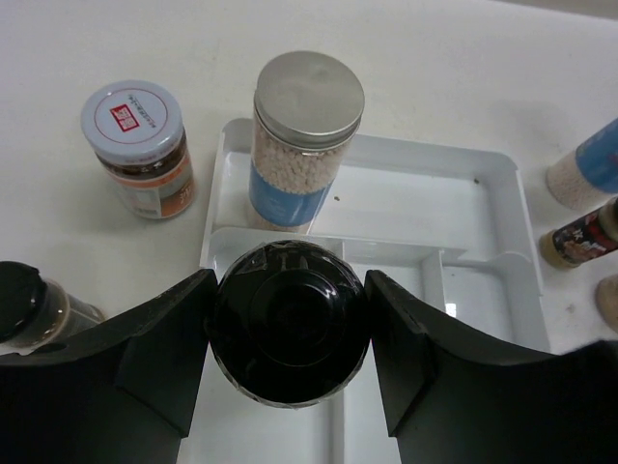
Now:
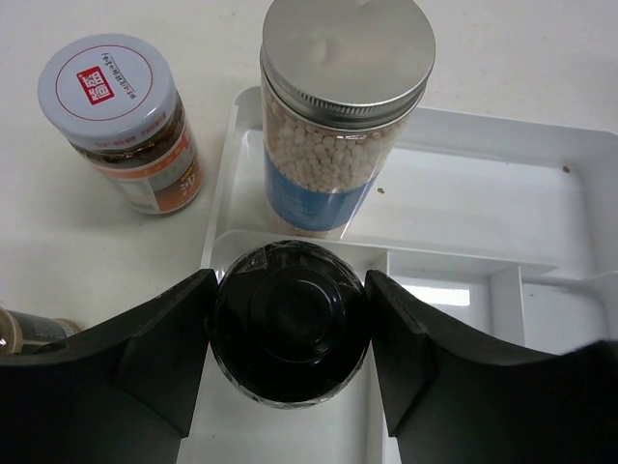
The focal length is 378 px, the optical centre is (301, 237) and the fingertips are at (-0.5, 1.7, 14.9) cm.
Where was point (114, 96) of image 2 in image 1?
[139, 126]
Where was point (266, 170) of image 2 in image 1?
[251, 180]
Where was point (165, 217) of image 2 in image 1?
[165, 221]
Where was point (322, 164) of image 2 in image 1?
[294, 173]
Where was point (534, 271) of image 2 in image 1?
[452, 255]
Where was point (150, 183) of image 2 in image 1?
[158, 192]
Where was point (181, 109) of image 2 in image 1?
[185, 136]
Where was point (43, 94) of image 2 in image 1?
[85, 123]
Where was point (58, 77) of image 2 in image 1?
[96, 111]
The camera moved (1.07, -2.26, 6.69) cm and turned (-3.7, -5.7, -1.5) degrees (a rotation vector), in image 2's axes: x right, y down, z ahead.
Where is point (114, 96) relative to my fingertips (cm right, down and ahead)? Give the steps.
In image 1: (139, 126)
Lens distortion: small
Corrected for the turn = (139, 126) rotated by (3.7, 5.7, 1.5) degrees = (182, 100)
Parallax in x = 182 - 114 = 68 px
Pixels from centre = 182 - 301 = -119 px
Depth = (focal length * move right - pixels from centre * move ahead) / parallax = (378 * 1.07 - (-119) * 6.69) / 68 = (404.46 - (-796.11)) / 68 = 1200.57 / 68 = 17.7 cm
Right of the camera = (x - centre x) * depth / focal length = (114 - 301) * 17.7 / 378 = -8.8 cm
Down from the camera = (y - centre y) * depth / focal length = (96 - 237) * 17.7 / 378 = -6.6 cm
From the fingertips = (right, down, depth) - fingertips = (-8.8, -6.6, 17.7) - (-0.5, 1.7, 14.9) = (-8.3, -8.3, 2.8) cm
Would the fingertips close on that exact spot? no
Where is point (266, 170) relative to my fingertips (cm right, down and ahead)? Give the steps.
In image 1: (251, 180)
Lens distortion: small
Corrected for the turn = (251, 180) rotated by (3.7, 5.7, 1.5) degrees = (290, 154)
Parallax in x = 290 - 266 = 24 px
Pixels from centre = 290 - 301 = -11 px
Depth = (focal length * move right - pixels from centre * move ahead) / parallax = (378 * 1.07 - (-11) * 6.69) / 24 = (404.46 - (-73.59)) / 24 = 478.05 / 24 = 19.9 cm
Right of the camera = (x - centre x) * depth / focal length = (266 - 301) * 19.9 / 378 = -1.8 cm
Down from the camera = (y - centre y) * depth / focal length = (170 - 237) * 19.9 / 378 = -3.5 cm
From the fingertips = (right, down, depth) - fingertips = (-1.8, -3.5, 19.9) - (-0.5, 1.7, 14.9) = (-1.3, -5.2, 5.0) cm
Would the fingertips close on that exact spot? no
